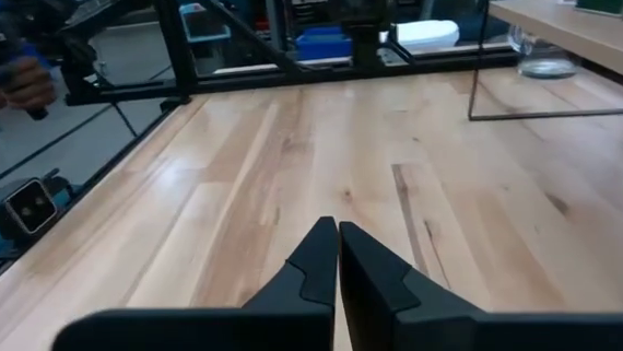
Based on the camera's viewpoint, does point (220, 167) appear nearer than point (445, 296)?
No

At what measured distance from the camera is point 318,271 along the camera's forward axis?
71 millimetres

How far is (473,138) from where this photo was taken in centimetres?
44.0

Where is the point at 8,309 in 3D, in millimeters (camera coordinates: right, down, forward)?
(-244, 108, 277)

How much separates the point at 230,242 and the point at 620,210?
33.9 centimetres

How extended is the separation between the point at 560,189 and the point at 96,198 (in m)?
0.496

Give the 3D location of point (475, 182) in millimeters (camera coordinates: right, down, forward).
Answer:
(167, 7, 360)

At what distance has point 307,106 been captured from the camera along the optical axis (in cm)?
59.3

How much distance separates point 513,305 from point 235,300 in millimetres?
194

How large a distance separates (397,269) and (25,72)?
0.563m

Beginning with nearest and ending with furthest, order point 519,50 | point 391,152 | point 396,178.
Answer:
1. point 396,178
2. point 391,152
3. point 519,50

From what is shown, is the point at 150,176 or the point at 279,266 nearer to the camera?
the point at 279,266

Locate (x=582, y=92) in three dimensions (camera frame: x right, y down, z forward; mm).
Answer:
(399, -123, 524)

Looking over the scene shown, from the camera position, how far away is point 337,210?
34.5 centimetres

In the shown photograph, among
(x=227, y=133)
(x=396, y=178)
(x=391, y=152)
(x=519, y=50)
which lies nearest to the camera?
(x=396, y=178)

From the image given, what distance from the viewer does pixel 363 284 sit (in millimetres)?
76

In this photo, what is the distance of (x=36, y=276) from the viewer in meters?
0.306

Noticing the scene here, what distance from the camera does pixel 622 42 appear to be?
216 millimetres

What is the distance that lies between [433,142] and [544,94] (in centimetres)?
23.2

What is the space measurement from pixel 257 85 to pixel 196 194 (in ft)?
1.232

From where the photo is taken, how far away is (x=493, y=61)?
2.186 feet

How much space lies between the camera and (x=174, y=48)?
2.232 ft

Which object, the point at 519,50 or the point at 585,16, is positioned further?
the point at 519,50
